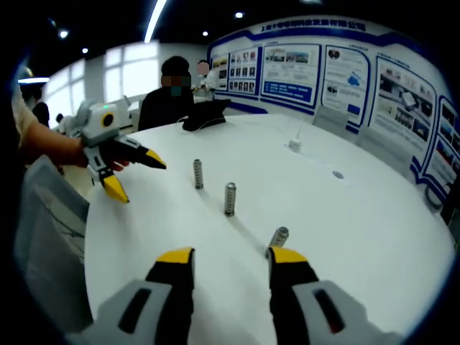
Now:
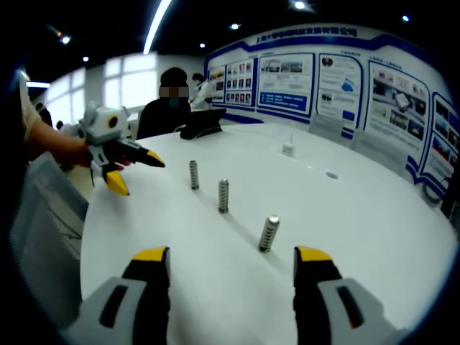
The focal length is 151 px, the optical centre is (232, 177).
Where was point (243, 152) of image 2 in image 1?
[248, 147]
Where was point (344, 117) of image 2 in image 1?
[349, 111]
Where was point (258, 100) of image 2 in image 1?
[262, 89]
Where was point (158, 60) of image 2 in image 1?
[160, 49]
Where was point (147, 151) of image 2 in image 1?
[147, 150]
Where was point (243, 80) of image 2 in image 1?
[247, 68]
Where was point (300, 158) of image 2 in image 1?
[307, 155]
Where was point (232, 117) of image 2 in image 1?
[236, 106]
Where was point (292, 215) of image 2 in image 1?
[298, 219]
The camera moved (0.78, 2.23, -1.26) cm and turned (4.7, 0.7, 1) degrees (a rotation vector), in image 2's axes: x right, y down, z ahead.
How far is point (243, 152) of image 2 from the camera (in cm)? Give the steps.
Same point in image 1: (248, 147)
Lens distortion: small
Corrected for the turn = (248, 147) rotated by (-4.7, -0.7, -1) degrees = (246, 159)
Shift in y = 159 − 152 = 7 px, too small to triangulate
Depth by eye ≈ 48.7 cm
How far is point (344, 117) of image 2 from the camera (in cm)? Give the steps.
Same point in image 1: (349, 111)
Lens distortion: too large to triangulate
Depth by eye ≈ 146.9 cm
